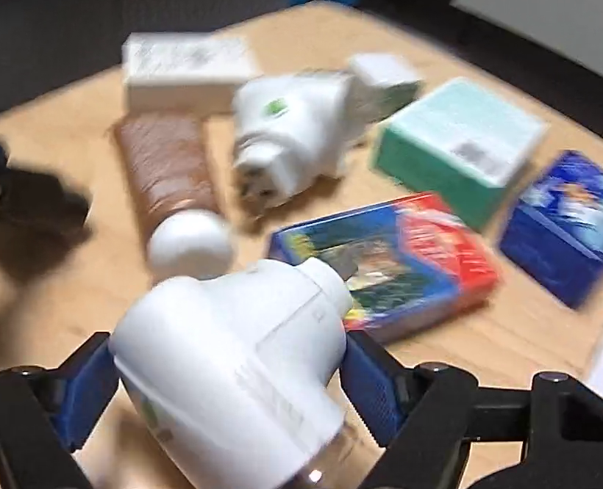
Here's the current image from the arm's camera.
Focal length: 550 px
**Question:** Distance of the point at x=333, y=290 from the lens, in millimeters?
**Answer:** 131

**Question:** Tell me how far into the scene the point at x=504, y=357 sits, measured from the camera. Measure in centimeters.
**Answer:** 22.9

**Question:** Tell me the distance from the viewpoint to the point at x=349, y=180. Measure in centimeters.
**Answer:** 29.5

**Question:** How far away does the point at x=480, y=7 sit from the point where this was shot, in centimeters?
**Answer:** 115.9

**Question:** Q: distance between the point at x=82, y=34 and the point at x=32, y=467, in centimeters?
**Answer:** 52.1

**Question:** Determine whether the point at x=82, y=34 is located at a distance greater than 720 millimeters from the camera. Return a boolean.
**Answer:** false

